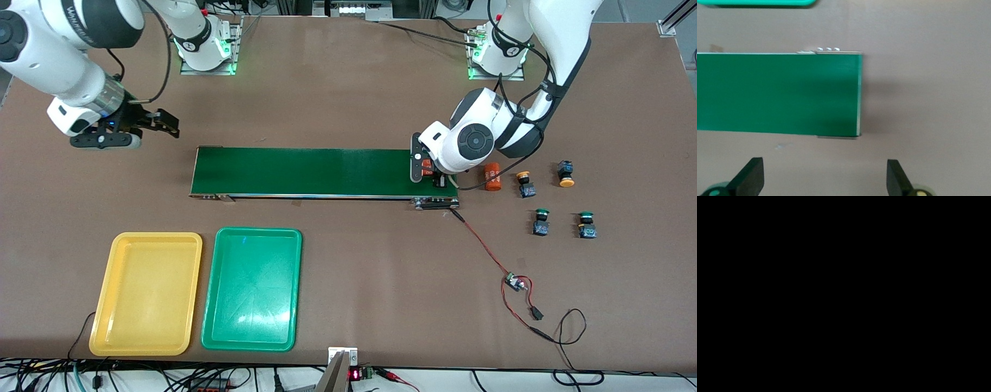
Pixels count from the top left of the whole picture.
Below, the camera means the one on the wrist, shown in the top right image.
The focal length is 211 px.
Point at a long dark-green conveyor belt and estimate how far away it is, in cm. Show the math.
Pixel: (763, 92)
Opposite edges: (764, 54), (764, 132)
Size in the image = 132 - 54 = 78 px
True size ≈ 14.6 cm
Depth = focal length × true size / size in the image = 211 × 14.6 / 78 = 39.5 cm
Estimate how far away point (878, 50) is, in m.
0.418
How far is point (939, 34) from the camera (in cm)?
40.2
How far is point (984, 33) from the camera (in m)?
0.396
